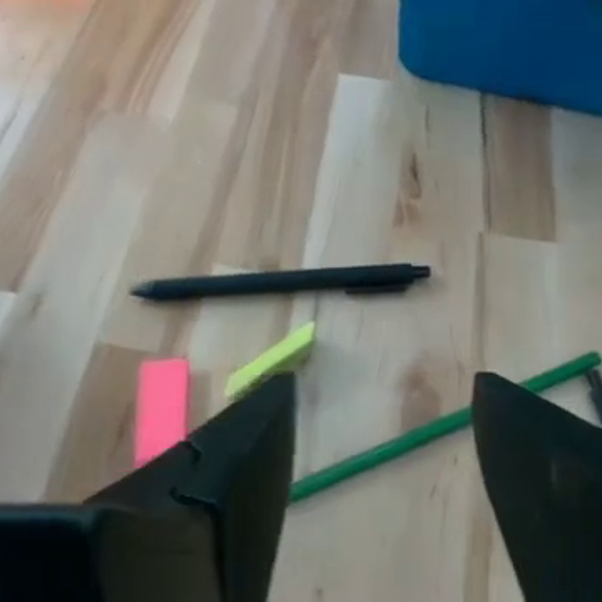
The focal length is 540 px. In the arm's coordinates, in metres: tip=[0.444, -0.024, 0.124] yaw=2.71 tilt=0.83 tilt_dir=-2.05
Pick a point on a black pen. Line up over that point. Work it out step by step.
Black pen: at (283, 286)
Where the gripper would land: (355, 498)
Gap right in the image ≈ -0.035 m
Gap up in the image ≈ 0.097 m
Image right, in the arm's axes = (cos(yaw), sin(yaw)) = (cos(2.71), sin(2.71)) = (-0.908, 0.418)
Image up, in the arm's axes = (-sin(yaw), cos(yaw)) = (-0.418, -0.908)
Move = gap right × image right + gap up × image up = -0.035 × (-0.908, 0.418) + 0.097 × (-0.418, -0.908) = (-0.009, -0.103) m
New position = tip + move = (0.444, -0.024) + (-0.009, -0.103) = (0.435, -0.127) m
Distance to move = √((-0.009)² + (-0.103)²) = 0.103 m
Lined up to begin with (within 0.02 m)? 0.103 ≥ 0.02, so no
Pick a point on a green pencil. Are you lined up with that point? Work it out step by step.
Green pencil: at (442, 430)
Where the gripper would land: (355, 498)
Gap right in the image ≈ 0.040 m
Gap up in the image ≈ 0.028 m
Image right, in the arm's axes = (cos(yaw), sin(yaw)) = (cos(2.71), sin(2.71)) = (-0.908, 0.418)
Image up, in the arm's axes = (-sin(yaw), cos(yaw)) = (-0.418, -0.908)
Move = gap right × image right + gap up × image up = 0.040 × (-0.908, 0.418) + 0.028 × (-0.418, -0.908) = (-0.048, -0.009) m
New position = tip + move = (0.444, -0.024) + (-0.048, -0.009) = (0.396, -0.033) m
Distance to move = √((-0.048)² + (-0.009)²) = 0.049 m
Lined up (within 0.02 m)? 0.049 ≥ 0.02, so no
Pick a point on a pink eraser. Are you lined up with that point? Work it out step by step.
Pink eraser: at (163, 407)
Where the gripper would land: (355, 498)
Gap right in the image ≈ -0.085 m
Gap up in the image ≈ 0.036 m
Image right, in the arm's axes = (cos(yaw), sin(yaw)) = (cos(2.71), sin(2.71)) = (-0.908, 0.418)
Image up, in the arm's axes = (-sin(yaw), cos(yaw)) = (-0.418, -0.908)
Move = gap right × image right + gap up × image up = -0.085 × (-0.908, 0.418) + 0.036 × (-0.418, -0.908) = (0.062, -0.068) m
New position = tip + move = (0.444, -0.024) + (0.062, -0.068) = (0.506, -0.092) m
Distance to move = √(0.062² + (-0.068)²) = 0.092 m
Lined up (within 0.02 m)? 0.092 ≥ 0.02, so no
